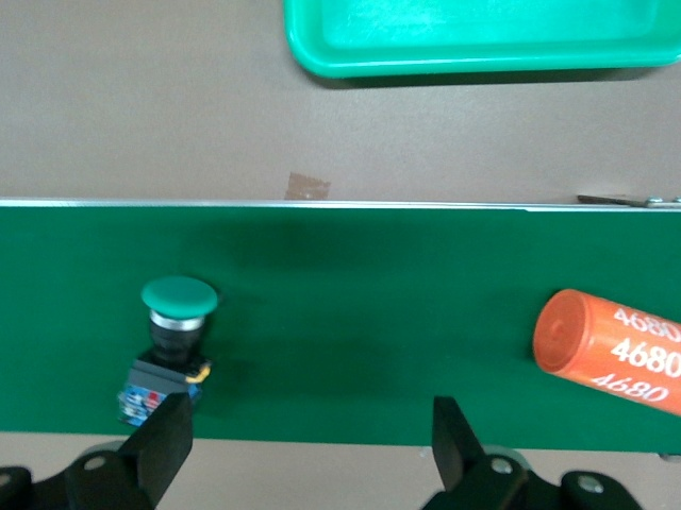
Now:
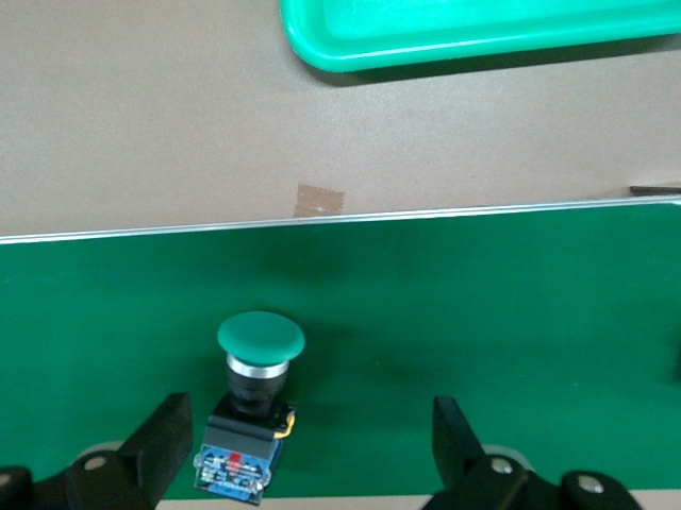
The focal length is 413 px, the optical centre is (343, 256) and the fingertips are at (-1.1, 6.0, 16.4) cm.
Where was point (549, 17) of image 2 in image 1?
[516, 43]
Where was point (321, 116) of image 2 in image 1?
[314, 114]
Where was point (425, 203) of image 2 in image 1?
[400, 196]
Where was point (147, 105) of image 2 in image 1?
[160, 92]
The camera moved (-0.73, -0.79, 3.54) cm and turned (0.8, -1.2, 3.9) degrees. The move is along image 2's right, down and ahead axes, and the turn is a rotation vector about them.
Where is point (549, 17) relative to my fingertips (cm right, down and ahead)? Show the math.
Match in image 1: (516, 43)
Lens distortion: small
Without the rotation = (516, 43) rotated by (-0.8, 1.2, -3.9) degrees = (510, 37)
Parallax in x = 510 - 549 = -39 px
Pixels from centre = 510 - 343 = 167 px
Depth = (focal length * move right - pixels from centre * move ahead) / parallax = (413 * (-0.73) - 167 * 3.54) / (-39) = (-301.49 - 591.18) / (-39) = -892.67 / (-39) = 22.9 cm
Right of the camera: about 11.6 cm
Down from the camera: about -13.5 cm
Offset = (right, down, depth) - fingertips = (11.6, -13.5, 22.9) - (-1.1, 6.0, 16.4) = (12.7, -19.5, 6.5) cm
Is that point where the fingertips would close? no
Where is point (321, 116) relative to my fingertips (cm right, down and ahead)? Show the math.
Match in image 1: (314, 114)
Lens distortion: small
Without the rotation = (314, 114) rotated by (-0.8, 1.2, -3.9) degrees = (313, 123)
Parallax in x = 313 - 321 = -8 px, too small to triangulate
Depth by eye: about 24.8 cm
Right of the camera = (x - centre x) * depth / focal length = (321 - 343) * 24.8 / 413 = -1.3 cm
Down from the camera = (y - centre y) * depth / focal length = (116 - 256) * 24.8 / 413 = -8.4 cm
Offset = (right, down, depth) - fingertips = (-1.3, -8.4, 24.8) - (-1.1, 6.0, 16.4) = (-0.2, -14.4, 8.4) cm
Is that point where the fingertips would close? no
